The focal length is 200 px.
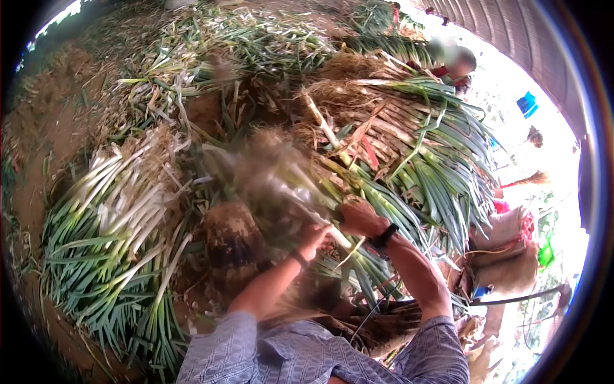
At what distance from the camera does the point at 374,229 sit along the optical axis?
39.4cm

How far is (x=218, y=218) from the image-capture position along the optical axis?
0.378m

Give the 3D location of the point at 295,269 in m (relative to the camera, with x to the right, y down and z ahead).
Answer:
(0.003, 0.205, 0.445)

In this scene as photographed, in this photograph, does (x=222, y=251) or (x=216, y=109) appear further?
(x=216, y=109)

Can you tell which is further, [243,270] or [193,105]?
[193,105]

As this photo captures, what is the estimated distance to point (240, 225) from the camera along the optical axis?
389mm

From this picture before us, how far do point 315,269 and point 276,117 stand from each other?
0.850 m

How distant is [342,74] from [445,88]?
50.9 cm

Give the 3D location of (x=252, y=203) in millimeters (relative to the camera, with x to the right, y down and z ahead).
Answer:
(-176, 82, 817)

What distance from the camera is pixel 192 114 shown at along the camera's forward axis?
975 millimetres

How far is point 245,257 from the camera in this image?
1.280 feet

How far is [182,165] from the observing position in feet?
2.701

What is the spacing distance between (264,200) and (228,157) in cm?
25.8

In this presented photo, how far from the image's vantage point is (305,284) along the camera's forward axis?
82.1cm

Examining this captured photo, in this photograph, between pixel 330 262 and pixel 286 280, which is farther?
pixel 330 262

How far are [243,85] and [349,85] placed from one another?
0.750 meters

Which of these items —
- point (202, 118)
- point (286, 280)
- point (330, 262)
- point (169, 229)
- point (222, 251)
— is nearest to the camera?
point (222, 251)

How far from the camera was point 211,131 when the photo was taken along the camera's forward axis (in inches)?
36.65

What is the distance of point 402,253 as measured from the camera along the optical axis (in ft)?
1.118

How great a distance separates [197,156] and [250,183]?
29.3 cm

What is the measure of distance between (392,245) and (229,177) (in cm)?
70.9

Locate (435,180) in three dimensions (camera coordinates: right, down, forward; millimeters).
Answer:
(510, -14, 577)

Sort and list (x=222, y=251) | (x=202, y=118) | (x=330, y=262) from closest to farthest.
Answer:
1. (x=222, y=251)
2. (x=330, y=262)
3. (x=202, y=118)
